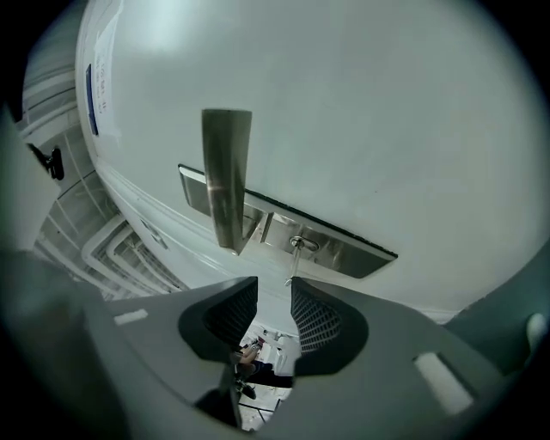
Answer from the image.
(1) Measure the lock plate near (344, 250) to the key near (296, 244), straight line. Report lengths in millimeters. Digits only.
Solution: 61
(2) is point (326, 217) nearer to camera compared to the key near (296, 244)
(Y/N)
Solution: Y
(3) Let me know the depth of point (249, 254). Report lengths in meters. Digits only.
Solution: 0.238
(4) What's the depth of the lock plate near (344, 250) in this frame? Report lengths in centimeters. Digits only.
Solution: 14.7
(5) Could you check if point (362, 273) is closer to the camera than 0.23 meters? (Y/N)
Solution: Y
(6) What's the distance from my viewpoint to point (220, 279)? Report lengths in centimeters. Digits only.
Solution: 44.7
